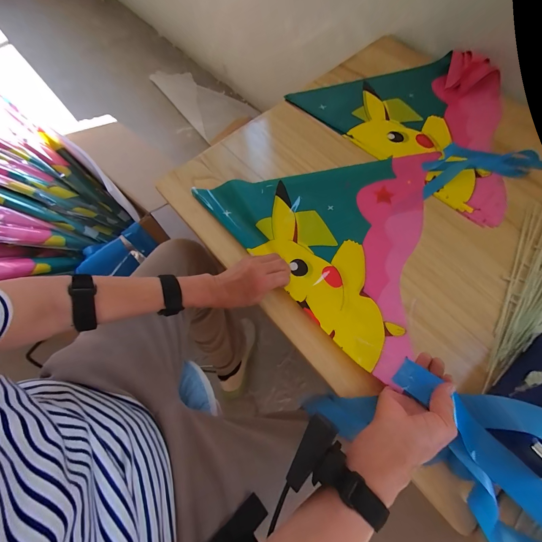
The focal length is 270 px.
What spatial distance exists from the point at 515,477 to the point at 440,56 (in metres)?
0.866

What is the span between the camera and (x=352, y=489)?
0.257m

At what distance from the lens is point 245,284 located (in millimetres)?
407

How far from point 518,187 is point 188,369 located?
2.451ft

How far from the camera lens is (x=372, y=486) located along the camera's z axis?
0.261 metres

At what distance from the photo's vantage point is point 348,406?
40.2 centimetres

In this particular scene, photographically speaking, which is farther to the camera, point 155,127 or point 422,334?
point 155,127

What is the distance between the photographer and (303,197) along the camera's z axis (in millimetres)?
540

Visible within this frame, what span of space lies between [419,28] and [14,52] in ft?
7.520

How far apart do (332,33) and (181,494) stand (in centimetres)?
122.5

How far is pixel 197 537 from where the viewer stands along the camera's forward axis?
320mm

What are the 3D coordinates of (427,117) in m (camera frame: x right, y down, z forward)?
(0.357, -0.350, 0.607)

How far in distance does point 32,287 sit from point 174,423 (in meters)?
0.257

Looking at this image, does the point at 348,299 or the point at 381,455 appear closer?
the point at 381,455

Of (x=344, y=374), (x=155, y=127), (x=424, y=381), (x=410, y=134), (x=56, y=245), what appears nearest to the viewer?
(x=424, y=381)

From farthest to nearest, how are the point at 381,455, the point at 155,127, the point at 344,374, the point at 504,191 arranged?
the point at 155,127 → the point at 504,191 → the point at 344,374 → the point at 381,455

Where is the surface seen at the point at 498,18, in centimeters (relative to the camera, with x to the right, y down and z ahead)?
(49.7, -55.0, 58.0)

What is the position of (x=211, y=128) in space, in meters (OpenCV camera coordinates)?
(-0.318, -0.764, 1.424)

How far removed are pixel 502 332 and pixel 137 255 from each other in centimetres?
83.3

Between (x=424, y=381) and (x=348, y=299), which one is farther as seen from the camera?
(x=348, y=299)

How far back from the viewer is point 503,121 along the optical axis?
1.931 feet

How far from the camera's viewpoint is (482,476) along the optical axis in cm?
32.8

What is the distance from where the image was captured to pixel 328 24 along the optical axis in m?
0.847
